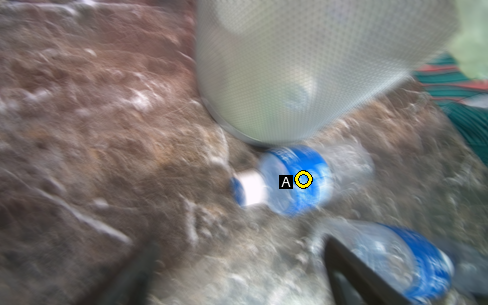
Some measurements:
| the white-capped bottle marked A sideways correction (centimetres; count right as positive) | 6.0 |
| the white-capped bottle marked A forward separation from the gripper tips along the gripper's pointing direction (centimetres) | 6.5 |
